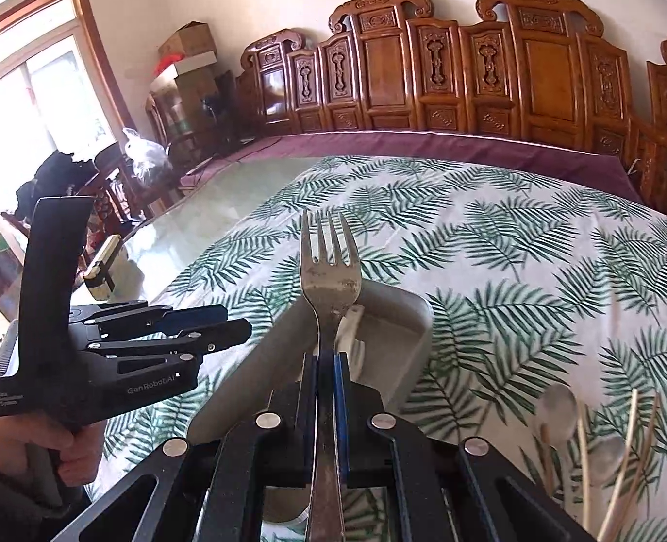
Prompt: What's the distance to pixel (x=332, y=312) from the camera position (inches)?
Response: 5.7 in

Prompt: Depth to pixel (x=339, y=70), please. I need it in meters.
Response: 1.219 m

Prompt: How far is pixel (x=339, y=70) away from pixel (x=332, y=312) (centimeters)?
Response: 146.5 cm

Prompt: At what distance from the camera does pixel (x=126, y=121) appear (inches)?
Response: 60.5 in

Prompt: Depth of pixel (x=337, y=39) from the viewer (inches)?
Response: 44.4 in

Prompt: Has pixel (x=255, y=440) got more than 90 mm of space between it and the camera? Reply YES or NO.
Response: NO

